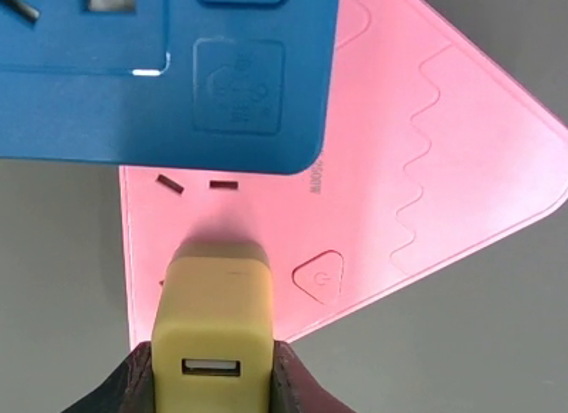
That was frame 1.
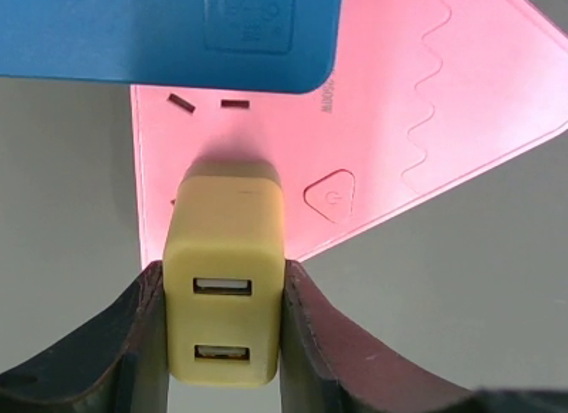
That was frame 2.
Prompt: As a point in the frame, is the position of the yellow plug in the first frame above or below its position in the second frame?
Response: Below

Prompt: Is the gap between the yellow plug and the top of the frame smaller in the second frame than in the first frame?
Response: Yes

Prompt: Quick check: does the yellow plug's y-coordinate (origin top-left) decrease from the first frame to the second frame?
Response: Yes

